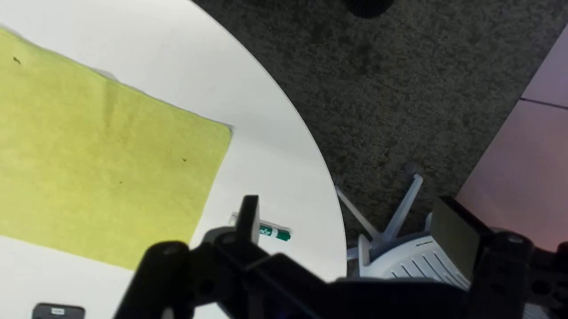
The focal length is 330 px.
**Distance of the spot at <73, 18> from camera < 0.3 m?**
no

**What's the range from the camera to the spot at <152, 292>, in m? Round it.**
0.09 m

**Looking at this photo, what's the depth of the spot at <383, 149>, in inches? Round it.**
56 in

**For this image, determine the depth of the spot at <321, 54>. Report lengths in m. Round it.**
1.24 m

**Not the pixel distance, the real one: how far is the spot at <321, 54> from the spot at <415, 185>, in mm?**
727 mm

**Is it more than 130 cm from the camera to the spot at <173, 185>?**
no

